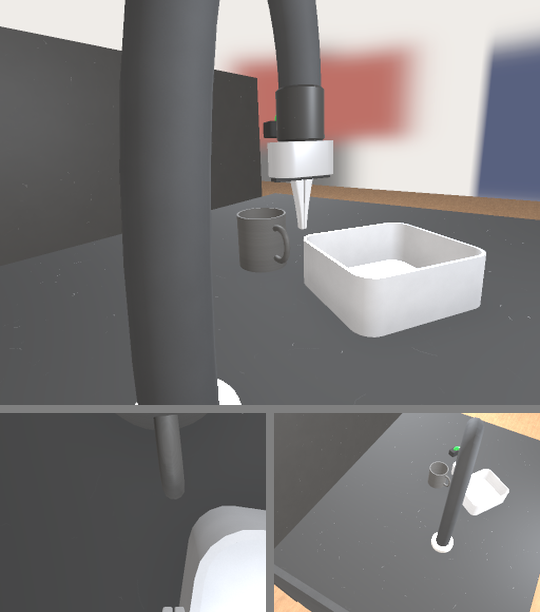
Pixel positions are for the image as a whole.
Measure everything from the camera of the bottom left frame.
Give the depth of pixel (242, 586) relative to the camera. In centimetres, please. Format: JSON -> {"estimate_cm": 21.8}
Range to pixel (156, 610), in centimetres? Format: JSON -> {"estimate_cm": 23.1}
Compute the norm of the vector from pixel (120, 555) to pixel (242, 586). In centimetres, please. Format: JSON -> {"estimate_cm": 8.0}
